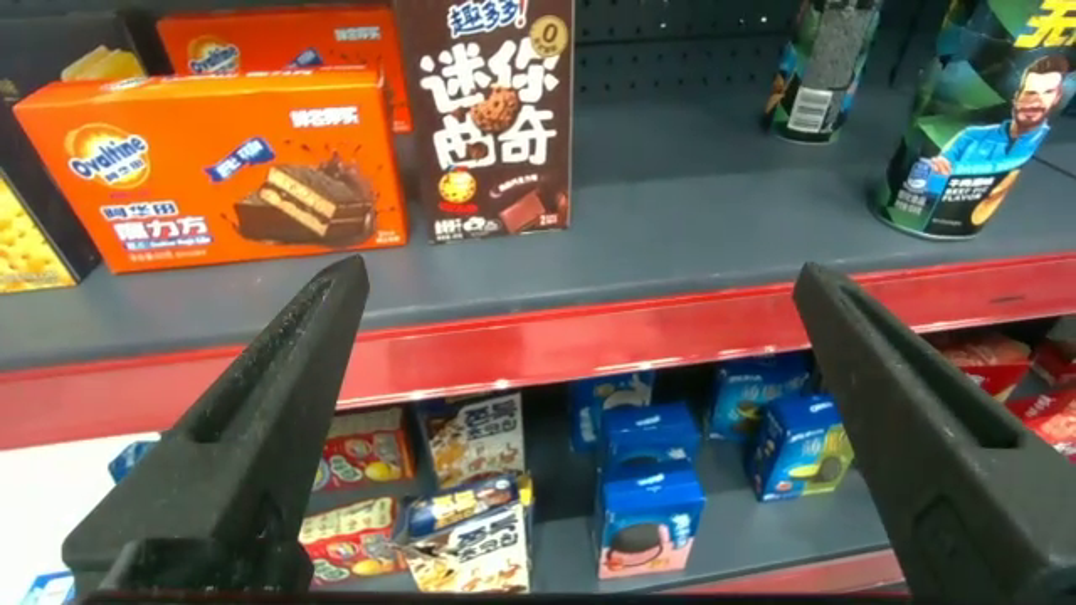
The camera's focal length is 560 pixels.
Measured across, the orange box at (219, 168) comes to 10.3 cm.
